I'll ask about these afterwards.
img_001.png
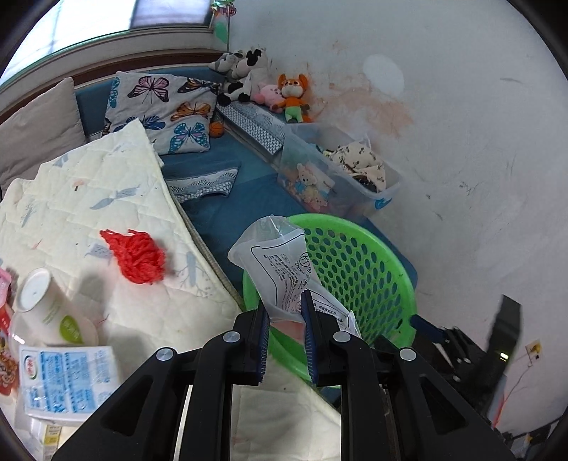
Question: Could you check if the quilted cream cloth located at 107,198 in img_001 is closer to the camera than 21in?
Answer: Yes

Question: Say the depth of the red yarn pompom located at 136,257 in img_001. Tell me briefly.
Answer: The depth is 7.0in.

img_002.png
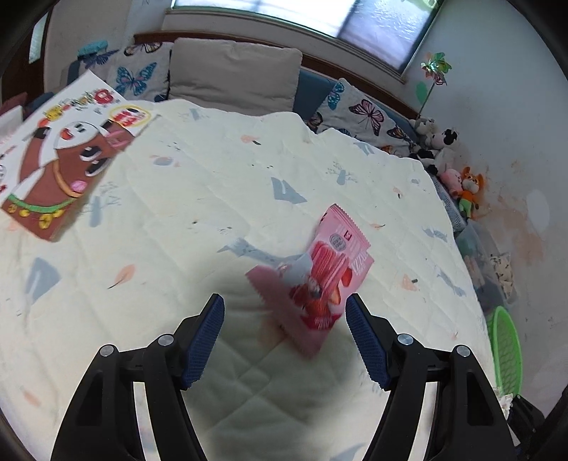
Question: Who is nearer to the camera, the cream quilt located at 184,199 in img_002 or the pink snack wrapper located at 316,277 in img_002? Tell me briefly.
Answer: The pink snack wrapper is the nearer one.

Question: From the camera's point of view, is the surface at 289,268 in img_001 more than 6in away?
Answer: No

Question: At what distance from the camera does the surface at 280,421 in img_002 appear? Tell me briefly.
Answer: It's about 4.5in away.

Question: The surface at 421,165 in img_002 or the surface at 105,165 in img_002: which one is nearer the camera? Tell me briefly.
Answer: The surface at 105,165 in img_002, by the look of it.

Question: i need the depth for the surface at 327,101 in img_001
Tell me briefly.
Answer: Estimated at 33.4in.

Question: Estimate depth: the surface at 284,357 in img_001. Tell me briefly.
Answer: Roughly 8.1in from the viewpoint.

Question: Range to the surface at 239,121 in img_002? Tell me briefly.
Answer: About 12.6in from the camera.

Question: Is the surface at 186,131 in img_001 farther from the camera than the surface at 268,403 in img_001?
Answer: Yes

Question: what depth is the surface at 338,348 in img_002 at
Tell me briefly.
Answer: I'd estimate 6.3in.

